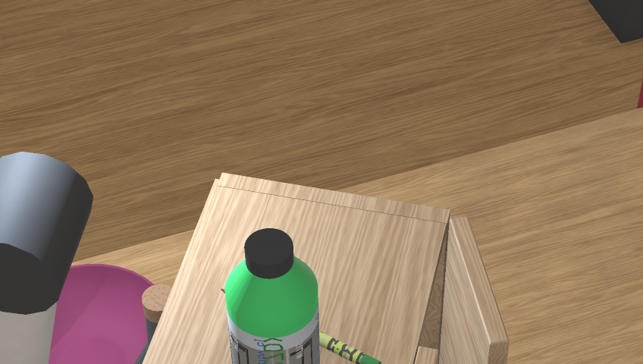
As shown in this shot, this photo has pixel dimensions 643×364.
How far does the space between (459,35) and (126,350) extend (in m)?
1.668

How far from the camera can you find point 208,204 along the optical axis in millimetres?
1094

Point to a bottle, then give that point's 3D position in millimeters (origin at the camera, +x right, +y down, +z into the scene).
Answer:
(272, 304), at (-30, 75, 895)

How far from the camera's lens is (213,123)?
2.925 m

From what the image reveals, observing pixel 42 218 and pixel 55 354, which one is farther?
pixel 55 354

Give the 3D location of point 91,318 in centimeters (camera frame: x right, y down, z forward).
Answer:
(-25.5, 15.1, 161.3)

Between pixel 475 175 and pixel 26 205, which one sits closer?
pixel 26 205

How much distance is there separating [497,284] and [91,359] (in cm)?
46.2

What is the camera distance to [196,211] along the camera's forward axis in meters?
2.761

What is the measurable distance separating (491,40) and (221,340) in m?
2.163

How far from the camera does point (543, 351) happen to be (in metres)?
1.586

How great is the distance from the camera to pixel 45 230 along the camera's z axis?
40.26 inches

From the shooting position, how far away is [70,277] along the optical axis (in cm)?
160.4

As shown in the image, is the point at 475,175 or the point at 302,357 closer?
the point at 302,357

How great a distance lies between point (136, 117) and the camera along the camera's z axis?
2941mm

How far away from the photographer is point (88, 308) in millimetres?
1614

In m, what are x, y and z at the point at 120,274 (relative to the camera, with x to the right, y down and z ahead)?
(-0.221, 0.101, 1.599)

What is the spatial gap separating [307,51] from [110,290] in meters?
1.525
